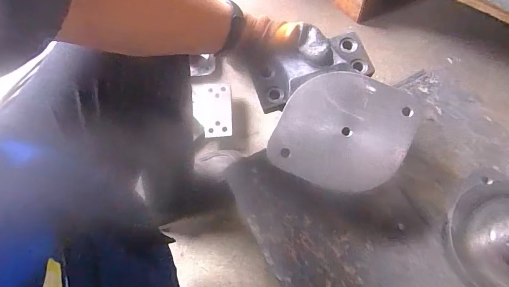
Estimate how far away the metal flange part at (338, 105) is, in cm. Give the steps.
Edges: (262, 109), (418, 109)
True size ≈ 17.7 cm
Apparent size = 418 - 262 = 156 px
Focal length ≈ 330 px
Distance from the camera = focal length * true size / apparent size = 330 * 17.7 / 156 = 37.4 cm
